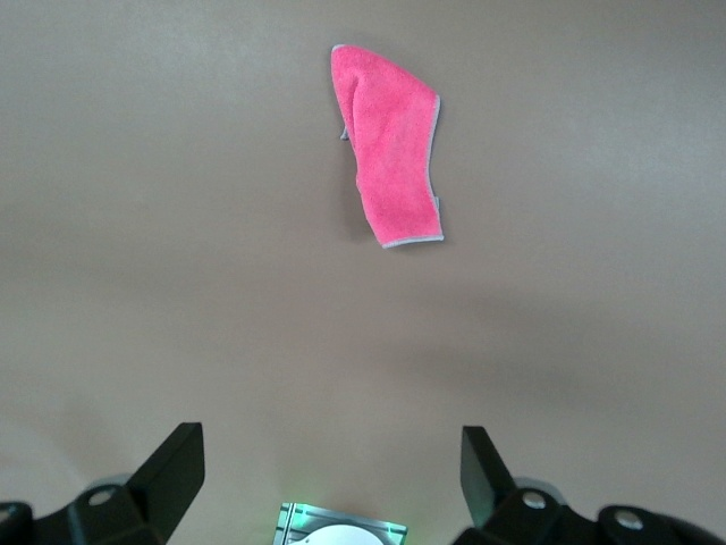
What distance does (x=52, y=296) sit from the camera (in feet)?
1.885

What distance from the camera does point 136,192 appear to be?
53.7 cm

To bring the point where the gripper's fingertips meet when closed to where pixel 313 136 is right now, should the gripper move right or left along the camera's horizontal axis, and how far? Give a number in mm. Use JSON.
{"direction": "left", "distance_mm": 51}

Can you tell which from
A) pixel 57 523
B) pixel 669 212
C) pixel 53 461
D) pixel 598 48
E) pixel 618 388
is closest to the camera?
pixel 57 523

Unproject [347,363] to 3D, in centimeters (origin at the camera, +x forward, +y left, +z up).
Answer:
(59.5, 2.5, -12.1)

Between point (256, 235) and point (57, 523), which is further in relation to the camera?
point (256, 235)

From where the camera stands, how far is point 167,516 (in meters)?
0.121

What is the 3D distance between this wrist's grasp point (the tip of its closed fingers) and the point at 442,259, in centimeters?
41.4

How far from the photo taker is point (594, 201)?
0.533m

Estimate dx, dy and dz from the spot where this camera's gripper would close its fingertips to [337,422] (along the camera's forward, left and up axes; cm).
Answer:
(45.6, 2.9, -15.0)

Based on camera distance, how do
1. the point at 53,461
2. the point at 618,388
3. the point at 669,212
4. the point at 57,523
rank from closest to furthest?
the point at 57,523 → the point at 669,212 → the point at 618,388 → the point at 53,461

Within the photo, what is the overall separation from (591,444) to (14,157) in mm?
849

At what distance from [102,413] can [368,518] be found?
41.9 cm

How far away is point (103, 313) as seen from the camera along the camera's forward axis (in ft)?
1.904

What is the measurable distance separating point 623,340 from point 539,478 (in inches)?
9.38

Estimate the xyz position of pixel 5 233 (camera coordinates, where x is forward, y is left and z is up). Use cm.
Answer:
(55.2, 45.8, 5.2)

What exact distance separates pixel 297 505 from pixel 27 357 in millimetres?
437

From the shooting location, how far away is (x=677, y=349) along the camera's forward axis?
584mm

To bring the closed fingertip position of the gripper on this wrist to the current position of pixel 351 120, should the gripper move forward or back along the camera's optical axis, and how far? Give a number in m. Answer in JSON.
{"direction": "forward", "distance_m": 0.335}

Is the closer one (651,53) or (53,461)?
(651,53)

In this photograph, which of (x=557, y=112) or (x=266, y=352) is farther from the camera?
(x=266, y=352)

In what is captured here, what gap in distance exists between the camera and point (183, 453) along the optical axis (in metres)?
0.132

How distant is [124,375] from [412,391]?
1.312 feet

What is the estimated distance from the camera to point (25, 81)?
0.504 m

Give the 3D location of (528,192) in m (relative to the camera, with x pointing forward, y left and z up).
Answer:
(0.532, -0.197, 0.099)

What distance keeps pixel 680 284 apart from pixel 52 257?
2.652ft

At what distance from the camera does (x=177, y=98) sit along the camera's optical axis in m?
0.507
